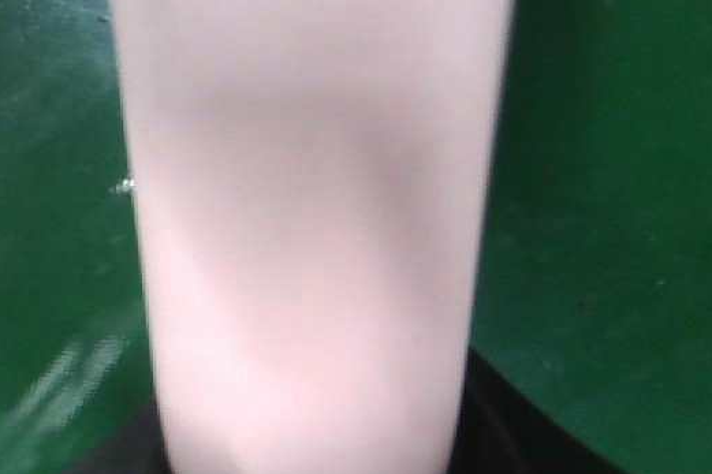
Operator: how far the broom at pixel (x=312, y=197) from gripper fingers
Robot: 55 mm
